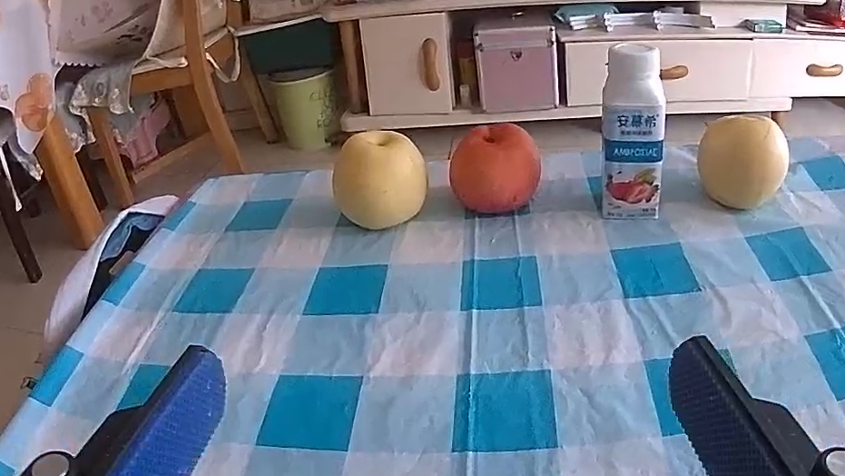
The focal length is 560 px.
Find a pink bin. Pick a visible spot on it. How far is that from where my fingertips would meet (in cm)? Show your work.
Where the fingertips would meet: pixel (443, 336), depth ≈ 13.1 cm
Pink bin: pixel (516, 59), depth ≈ 142.8 cm
Ahead = object depth − fingertip depth = 142.8 − 13.1 = 129.7 cm
Right of the fingertips ≈ 18.9 cm
Down from the fingertips ≈ -38.1 cm
Total distance = √(ahead² + right² + down²) = √(129.7² + 18.9² + (-38.1)²) = 136.5 cm
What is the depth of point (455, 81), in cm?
157.6
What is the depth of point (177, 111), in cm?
193.7
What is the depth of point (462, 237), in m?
0.440
